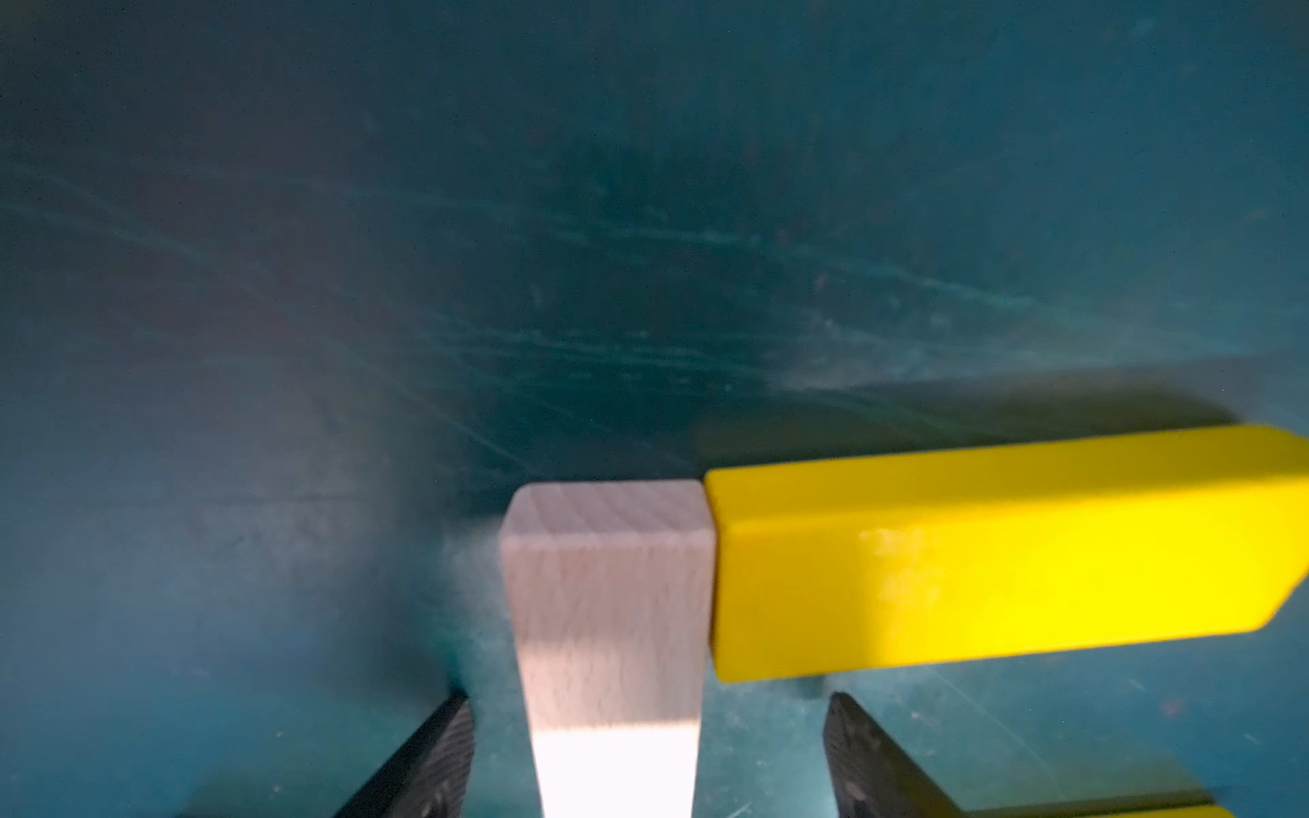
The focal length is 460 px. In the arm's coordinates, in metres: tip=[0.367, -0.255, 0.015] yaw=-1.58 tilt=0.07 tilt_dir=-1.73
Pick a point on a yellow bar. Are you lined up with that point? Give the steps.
Yellow bar: pixel (893, 560)
Going straight down, the gripper lands at: (651, 673)
Gap right in the image ≈ 0.034 m
Gap up in the image ≈ 0.041 m
Image right, in the arm's axes = (cos(yaw), sin(yaw)) = (cos(-1.58), sin(-1.58)) = (-0.009, -1.000)
Image up, in the arm's axes = (-sin(yaw), cos(yaw)) = (1.000, -0.009)
Move = gap right × image right + gap up × image up = 0.034 × (-0.009, -1.000) + 0.041 × (1.000, -0.009) = (0.041, -0.034) m
New position = tip + move = (0.367, -0.255) + (0.041, -0.034) = (0.408, -0.289) m
Distance to move = √(0.041² + (-0.034)²) = 0.053 m
Lined up (within 0.02 m)? 0.053 ≥ 0.02, so no
